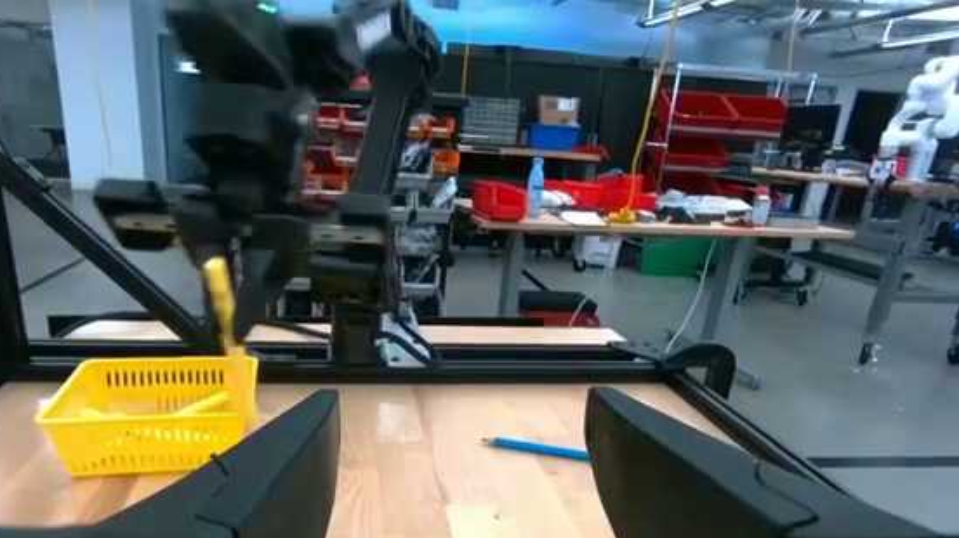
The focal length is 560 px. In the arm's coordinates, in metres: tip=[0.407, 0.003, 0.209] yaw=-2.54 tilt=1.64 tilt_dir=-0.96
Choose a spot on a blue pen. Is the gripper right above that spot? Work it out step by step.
Blue pen: pixel (506, 443)
Going straight down, the gripper lands: below the image
Offset right in the image: about 0.086 m
Offset up in the image: about 0.352 m
Image right, in the arm's axes = (cos(yaw), sin(yaw)) = (cos(-2.54), sin(-2.54)) = (-0.824, -0.566)
Image up, in the arm's axes = (-sin(yaw), cos(yaw)) = (0.566, -0.824)
Move = offset right * image right + offset up * image up = 0.086 * (-0.824, -0.566) + 0.352 * (0.566, -0.824) = (0.128, -0.339) m
Goal = tip + move = (0.407, 0.003) + (0.128, -0.339) = (0.535, -0.336) m
Distance to move = sqrt(0.128^2 + (-0.339)^2) = 0.362 m
Lined up (within 0.02 m)? 0.362 >= 0.02, so no
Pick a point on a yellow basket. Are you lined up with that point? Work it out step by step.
Yellow basket: pixel (117, 431)
Going straight down, the gripper lands: below the image
Offset right in the image: about -0.225 m
Offset up in the image: about 0.275 m
Image right, in the arm's axes = (cos(yaw), sin(yaw)) = (cos(-2.54), sin(-2.54)) = (-0.824, -0.566)
Image up, in the arm's axes = (-sin(yaw), cos(yaw)) = (0.566, -0.824)
Move = offset right * image right + offset up * image up = -0.225 * (-0.824, -0.566) + 0.275 * (0.566, -0.824) = (0.341, -0.099) m
Goal = tip + move = (0.407, 0.003) + (0.341, -0.099) = (0.748, -0.096) m
Distance to move = sqrt(0.341^2 + (-0.099)^2) = 0.355 m
Lined up (within 0.02 m)? 0.355 >= 0.02, so no
